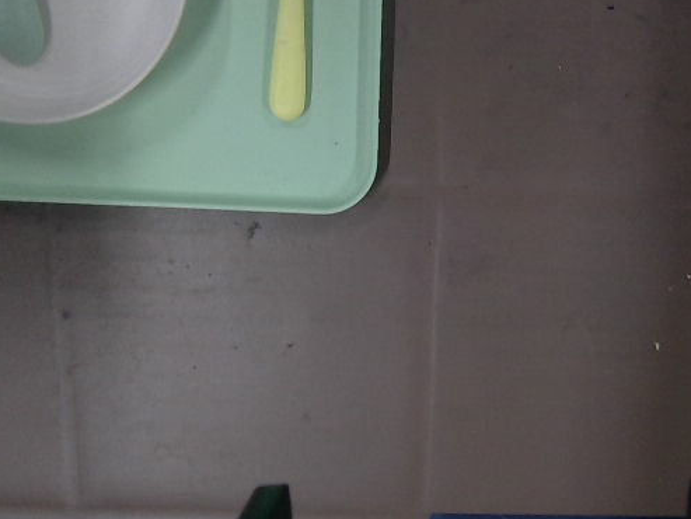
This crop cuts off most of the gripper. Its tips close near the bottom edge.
### Which side would I find the fork located at (x=289, y=51) on relative to my fingers, left or right? Reply in plain English.
Should be left.

### Distance and direction, both horizontal and vertical, from the gripper's aim to the spoon located at (x=16, y=17)? Reply in plain English.
Adjust 0.270m left and 0.182m up.

### How far away along the pointing direction is the fork located at (x=289, y=51) from the gripper fingertips? Reply in plain English.
About 0.259m, forward only.

### Vertical offset of the fork located at (x=289, y=51) w.r.t. gripper axis, end-effector frame. Reply in plain English.
Offset is 0.163m up.

### Is the gripper going to be short of the spoon located at (x=16, y=17) even after moving 0.3m in the direction it points? True or false?
false

